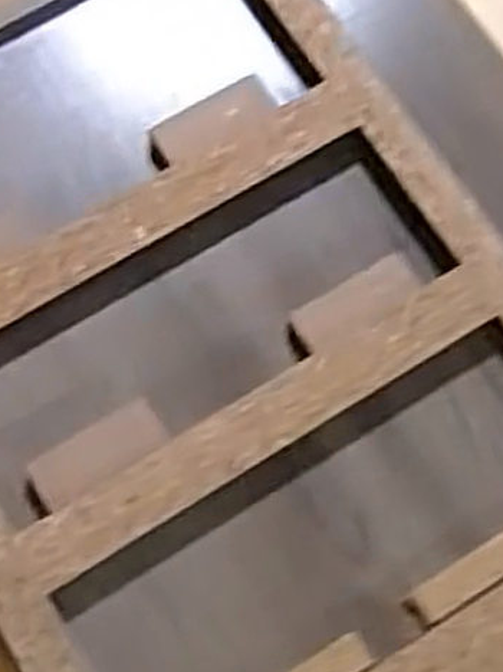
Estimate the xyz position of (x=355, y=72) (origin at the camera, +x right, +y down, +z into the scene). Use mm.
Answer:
(65, -166, 725)

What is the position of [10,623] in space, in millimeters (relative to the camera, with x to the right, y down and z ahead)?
(-132, 158, 611)

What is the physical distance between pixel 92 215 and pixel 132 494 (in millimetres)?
175

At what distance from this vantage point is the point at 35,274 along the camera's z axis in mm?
677

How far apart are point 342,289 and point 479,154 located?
171 millimetres

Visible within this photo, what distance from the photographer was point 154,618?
2.117ft

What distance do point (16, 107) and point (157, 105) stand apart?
0.092 meters

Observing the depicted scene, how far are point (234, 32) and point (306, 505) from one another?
1.049ft

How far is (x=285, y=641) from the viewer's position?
641mm

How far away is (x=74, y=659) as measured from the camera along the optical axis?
2.002 feet

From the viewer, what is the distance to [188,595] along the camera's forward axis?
649 millimetres

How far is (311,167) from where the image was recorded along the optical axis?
2.331ft

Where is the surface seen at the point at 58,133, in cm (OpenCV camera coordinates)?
(-12.5, -13.1, 73.0)

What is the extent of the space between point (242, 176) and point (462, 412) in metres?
0.197

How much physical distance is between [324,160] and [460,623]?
0.951 feet

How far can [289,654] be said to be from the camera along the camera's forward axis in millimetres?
638

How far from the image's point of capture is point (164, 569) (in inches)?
25.65

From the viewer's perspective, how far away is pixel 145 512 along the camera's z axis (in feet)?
2.087
